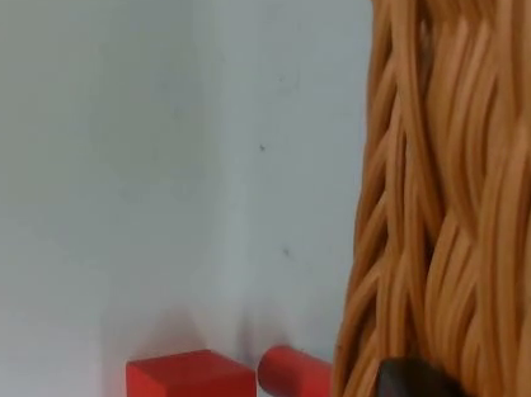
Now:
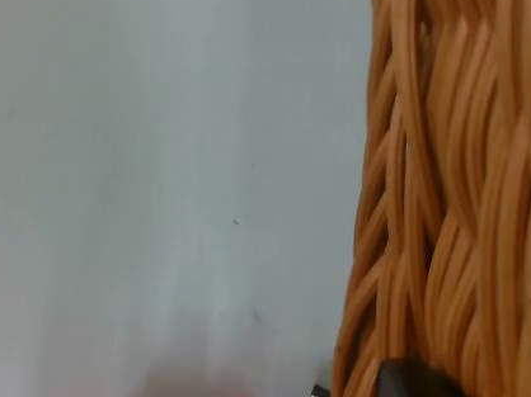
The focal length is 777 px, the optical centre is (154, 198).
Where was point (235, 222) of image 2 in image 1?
[262, 146]
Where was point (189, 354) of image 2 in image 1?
[214, 298]
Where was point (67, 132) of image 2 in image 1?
[63, 52]
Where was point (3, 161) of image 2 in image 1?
out of view
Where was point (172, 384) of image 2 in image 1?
[195, 332]
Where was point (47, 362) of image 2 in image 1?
[54, 317]
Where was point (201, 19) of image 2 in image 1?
out of view
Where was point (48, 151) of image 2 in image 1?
[41, 77]
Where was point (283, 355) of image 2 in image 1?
[318, 291]
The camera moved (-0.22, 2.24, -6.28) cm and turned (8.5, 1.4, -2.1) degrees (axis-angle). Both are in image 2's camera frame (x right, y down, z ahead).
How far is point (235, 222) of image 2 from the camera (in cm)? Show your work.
Same point in image 1: (262, 146)
Lens distortion: small
Without the rotation = (262, 146) rotated by (-8.5, -1.4, 2.1) degrees = (243, 265)
Parallax in y = 265 - 222 = 43 px
Pixels from centre = 265 - 198 = 67 px
Depth = (focal length * move down - pixels from centre * move ahead) / parallax = (777 * 2.24 - 67 * (-6.28)) / 43 = (1740.48 - (-420.76)) / 43 = 2161.24 / 43 = 50.3 cm
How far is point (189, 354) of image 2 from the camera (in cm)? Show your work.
Same point in image 1: (214, 298)
Lens distortion: small
Without the rotation = (214, 298) rotated by (-8.5, -1.4, 2.1) degrees = (191, 420)
Parallax in y = 420 - 354 = 66 px
Pixels from centre = 420 - 198 = 222 px
Depth = (focal length * move down - pixels from centre * move ahead) / parallax = (777 * 2.24 - 222 * (-6.28)) / 66 = (1740.48 - (-1394.16)) / 66 = 3134.64 / 66 = 47.5 cm
